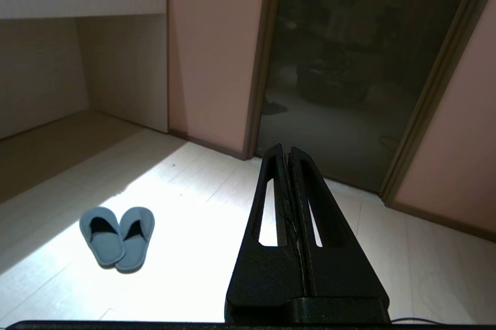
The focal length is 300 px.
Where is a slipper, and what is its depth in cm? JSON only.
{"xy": [136, 223], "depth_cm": 98.9}
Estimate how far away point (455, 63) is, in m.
1.01
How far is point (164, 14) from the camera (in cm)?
130.0
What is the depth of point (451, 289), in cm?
101.5
